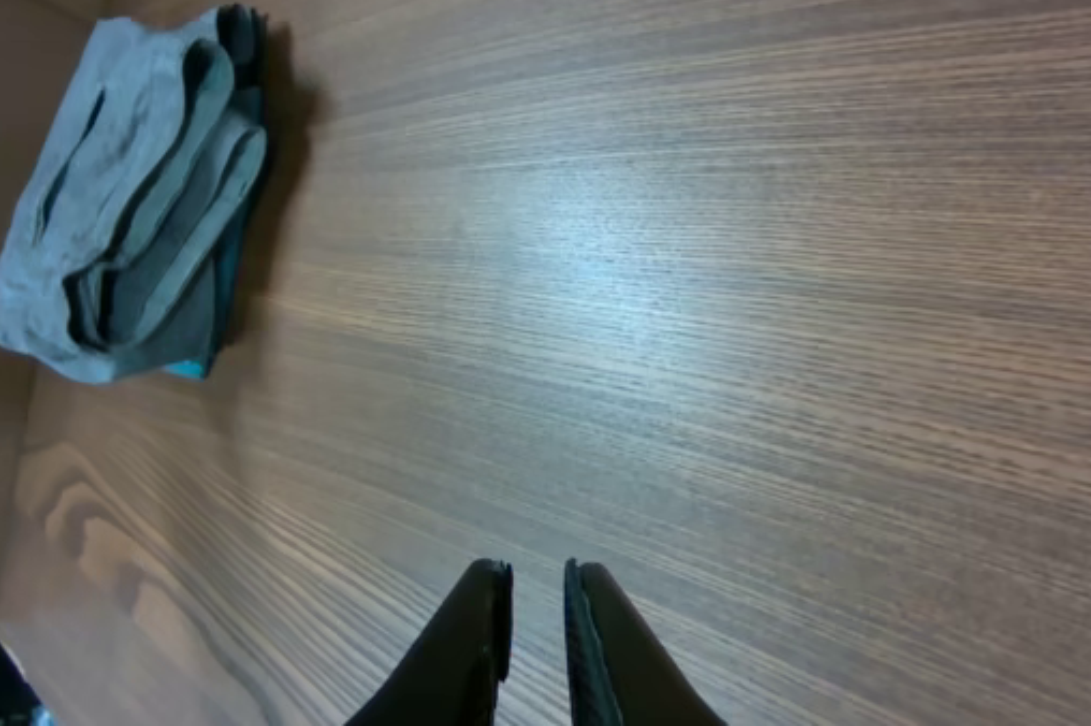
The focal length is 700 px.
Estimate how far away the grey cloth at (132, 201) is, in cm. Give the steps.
True size: about 24.6 cm
Opposite edges: (82, 381), (181, 29)
Apparent size = sqrt((181 - 82)^2 + (381 - 29)^2) = 366 px
Depth = focal length * true size / apparent size = 700 * 24.6 / 366 = 47.0 cm
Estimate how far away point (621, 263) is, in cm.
31.0
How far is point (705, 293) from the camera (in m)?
0.285
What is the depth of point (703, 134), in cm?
29.3
